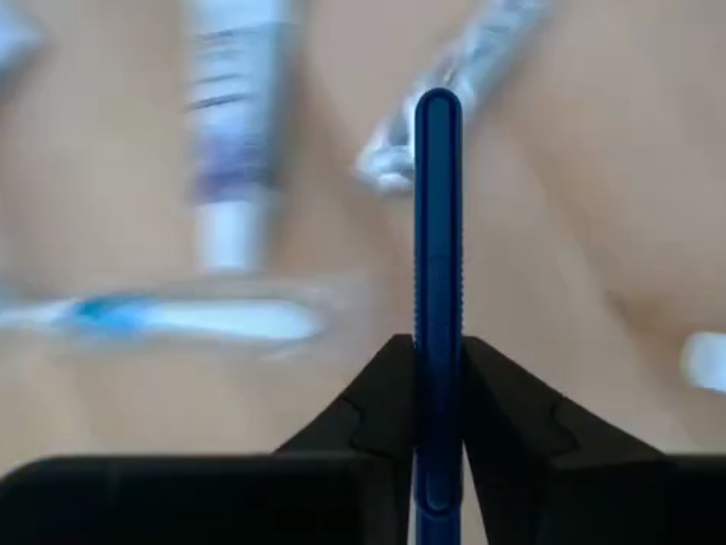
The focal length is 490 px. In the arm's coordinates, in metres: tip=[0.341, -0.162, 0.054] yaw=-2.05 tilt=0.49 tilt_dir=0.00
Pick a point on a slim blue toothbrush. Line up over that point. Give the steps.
Slim blue toothbrush: at (436, 227)
Where the gripper would land: (437, 362)
Error right in the picture ≈ 0.003 m
Error up in the picture ≈ 0.027 m
Picture right, in the arm's axes = (cos(yaw), sin(yaw)) = (cos(-2.05), sin(-2.05)) = (-0.461, -0.887)
Picture up, in the arm's axes = (-sin(yaw), cos(yaw)) = (0.887, -0.461)
Move = error right × picture right + error up × picture up = 0.003 × (-0.461, -0.887) + 0.027 × (0.887, -0.461) = (0.023, -0.015) m
Target = tip + move = (0.341, -0.162) + (0.023, -0.015) = (0.364, -0.177) m
Length of the move = √(0.023² + (-0.015)²) = 0.027 m
Lined up before the move (within 0.02 m)? 0.027 ≥ 0.02, so no
